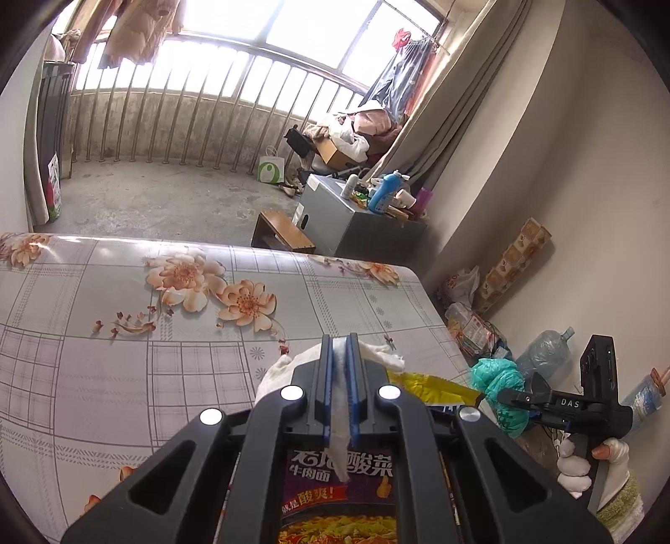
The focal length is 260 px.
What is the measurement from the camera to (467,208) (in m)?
1.157

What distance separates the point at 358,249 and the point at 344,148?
651 mm

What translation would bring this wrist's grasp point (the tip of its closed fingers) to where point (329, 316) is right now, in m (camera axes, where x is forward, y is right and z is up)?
(0.191, -0.007, -0.008)

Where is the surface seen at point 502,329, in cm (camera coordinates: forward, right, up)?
(149.3, 115.4, -32.7)

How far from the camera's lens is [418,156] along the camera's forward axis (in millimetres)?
1264

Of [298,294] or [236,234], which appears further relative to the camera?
[236,234]

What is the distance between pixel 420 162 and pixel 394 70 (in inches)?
37.24

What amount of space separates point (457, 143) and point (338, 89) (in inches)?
44.67

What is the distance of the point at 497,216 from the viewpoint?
130.7 centimetres

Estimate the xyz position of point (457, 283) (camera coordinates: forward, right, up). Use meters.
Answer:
(1.419, 0.723, -0.007)

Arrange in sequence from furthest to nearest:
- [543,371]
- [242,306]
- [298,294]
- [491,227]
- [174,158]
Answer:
[174,158], [491,227], [543,371], [298,294], [242,306]

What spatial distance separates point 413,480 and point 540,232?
1.580 meters

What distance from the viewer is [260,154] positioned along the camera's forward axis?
184.0 cm

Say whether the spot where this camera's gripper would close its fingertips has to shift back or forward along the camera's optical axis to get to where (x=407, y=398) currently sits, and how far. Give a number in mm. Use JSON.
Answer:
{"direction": "back", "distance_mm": 60}

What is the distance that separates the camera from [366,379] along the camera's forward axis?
8.4cm

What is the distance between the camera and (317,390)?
0.077m

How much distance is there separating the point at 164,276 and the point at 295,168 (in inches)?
78.66

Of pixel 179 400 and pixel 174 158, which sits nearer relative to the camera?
pixel 179 400

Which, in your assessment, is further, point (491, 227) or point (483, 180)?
point (491, 227)

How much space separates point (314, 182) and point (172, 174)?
1.136 metres

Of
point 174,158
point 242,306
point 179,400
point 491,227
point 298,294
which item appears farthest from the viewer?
point 174,158

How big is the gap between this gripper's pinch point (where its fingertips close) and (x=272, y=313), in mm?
169

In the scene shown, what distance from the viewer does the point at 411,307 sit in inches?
16.36

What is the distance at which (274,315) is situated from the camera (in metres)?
0.283

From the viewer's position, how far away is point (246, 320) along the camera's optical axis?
26.0 centimetres

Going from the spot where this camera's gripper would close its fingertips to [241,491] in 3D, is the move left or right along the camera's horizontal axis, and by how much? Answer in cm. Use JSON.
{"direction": "left", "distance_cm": 1.9}

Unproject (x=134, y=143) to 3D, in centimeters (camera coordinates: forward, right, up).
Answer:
(125.8, -149.7, 103.1)
